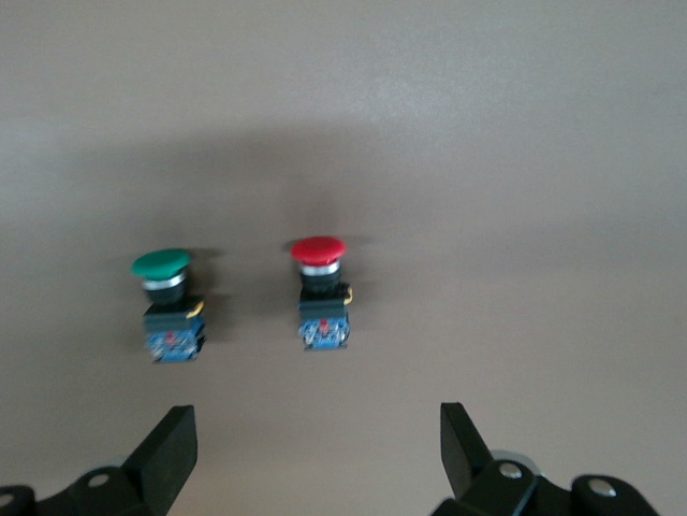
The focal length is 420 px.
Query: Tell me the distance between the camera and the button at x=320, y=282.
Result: about 29.6 cm
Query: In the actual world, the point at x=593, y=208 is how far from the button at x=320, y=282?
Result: about 21.3 cm
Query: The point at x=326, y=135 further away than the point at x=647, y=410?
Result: no
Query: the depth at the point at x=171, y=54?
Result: about 27.2 cm
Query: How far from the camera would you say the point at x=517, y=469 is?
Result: about 10.3 cm
